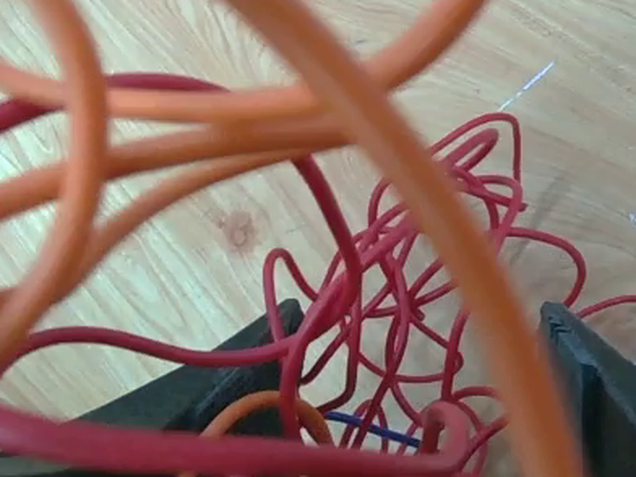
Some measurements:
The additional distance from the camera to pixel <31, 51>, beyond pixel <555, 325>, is 7.3 in.
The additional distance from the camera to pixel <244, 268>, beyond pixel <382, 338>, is 1.2 in.
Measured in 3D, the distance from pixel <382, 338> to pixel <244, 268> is 2.2 in.
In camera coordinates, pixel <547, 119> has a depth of 7.9 in.
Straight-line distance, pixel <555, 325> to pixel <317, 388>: 3.8 in.
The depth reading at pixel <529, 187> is 7.8 in.
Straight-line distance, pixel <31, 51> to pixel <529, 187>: 8.7 in.
